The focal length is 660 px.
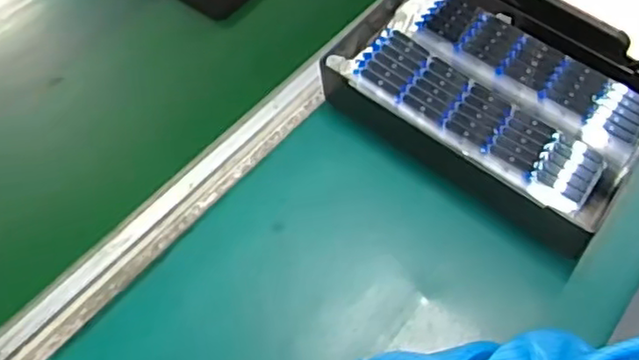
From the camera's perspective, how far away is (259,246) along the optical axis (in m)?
0.521

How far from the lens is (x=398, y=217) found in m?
0.532

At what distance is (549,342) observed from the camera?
38.9cm

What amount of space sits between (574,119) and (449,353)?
204 mm

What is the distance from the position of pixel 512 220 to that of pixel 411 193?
3.33 inches

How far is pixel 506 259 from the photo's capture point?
0.507 m

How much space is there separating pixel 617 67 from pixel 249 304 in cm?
35.0

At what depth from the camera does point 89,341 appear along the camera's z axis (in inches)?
19.86

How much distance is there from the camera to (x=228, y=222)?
0.533 metres

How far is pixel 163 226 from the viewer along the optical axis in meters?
0.541

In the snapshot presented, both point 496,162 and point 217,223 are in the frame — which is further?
point 217,223

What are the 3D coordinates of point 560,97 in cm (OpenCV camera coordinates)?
(19.3, -6.5, 49.7)

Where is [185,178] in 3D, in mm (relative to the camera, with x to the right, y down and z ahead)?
(-103, -4, 559)

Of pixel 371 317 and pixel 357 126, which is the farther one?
pixel 357 126

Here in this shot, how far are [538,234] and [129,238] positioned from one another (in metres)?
0.314

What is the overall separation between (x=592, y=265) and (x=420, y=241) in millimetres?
135

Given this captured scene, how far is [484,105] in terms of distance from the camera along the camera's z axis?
0.499m

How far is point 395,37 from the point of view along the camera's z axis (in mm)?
531

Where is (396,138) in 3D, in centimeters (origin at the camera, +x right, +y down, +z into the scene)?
(6.7, -3.6, 55.8)

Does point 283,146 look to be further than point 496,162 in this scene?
Yes

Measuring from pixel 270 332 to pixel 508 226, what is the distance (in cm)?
19.5
